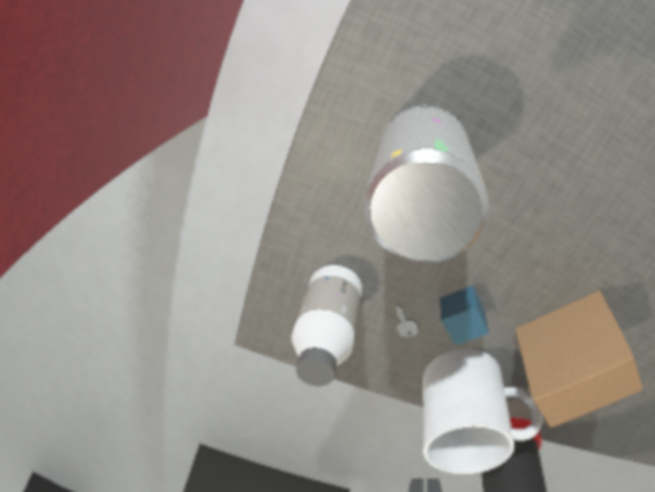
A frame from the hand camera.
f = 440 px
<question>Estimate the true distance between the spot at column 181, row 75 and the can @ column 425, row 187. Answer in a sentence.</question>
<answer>The distance is about 70.5 cm.</answer>
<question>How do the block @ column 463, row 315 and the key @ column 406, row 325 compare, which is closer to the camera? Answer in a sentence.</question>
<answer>The block is closer.</answer>
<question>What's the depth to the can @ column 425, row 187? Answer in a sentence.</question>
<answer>The camera is 21.6 cm from the can @ column 425, row 187.</answer>
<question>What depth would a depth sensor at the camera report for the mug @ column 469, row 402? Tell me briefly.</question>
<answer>Roughly 36.1 cm from the viewpoint.</answer>
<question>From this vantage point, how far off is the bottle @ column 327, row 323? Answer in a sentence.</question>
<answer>I'd estimate 33.1 cm.</answer>
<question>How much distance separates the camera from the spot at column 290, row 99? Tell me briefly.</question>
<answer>Roughly 95.4 cm.</answer>
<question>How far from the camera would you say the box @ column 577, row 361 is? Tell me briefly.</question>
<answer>Estimated at 31.4 cm.</answer>
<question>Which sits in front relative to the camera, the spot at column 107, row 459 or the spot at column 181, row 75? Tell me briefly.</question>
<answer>The spot at column 181, row 75, I think.</answer>
